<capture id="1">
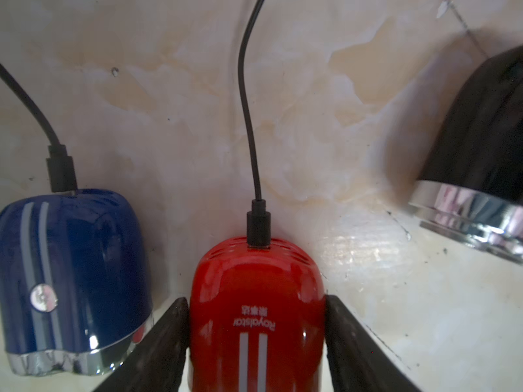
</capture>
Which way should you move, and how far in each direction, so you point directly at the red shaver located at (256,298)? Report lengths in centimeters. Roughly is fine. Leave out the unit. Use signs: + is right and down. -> 0, -2
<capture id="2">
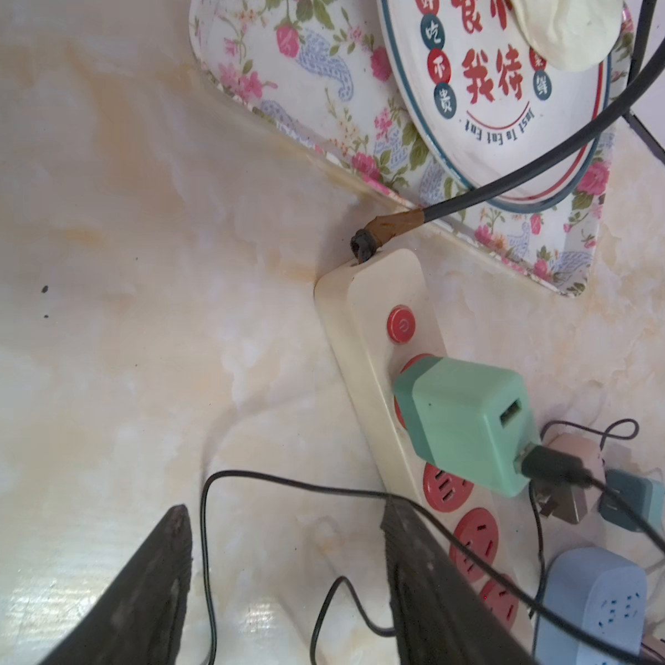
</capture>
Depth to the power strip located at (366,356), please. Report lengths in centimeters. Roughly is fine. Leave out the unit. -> 17
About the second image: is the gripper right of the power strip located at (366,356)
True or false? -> False.
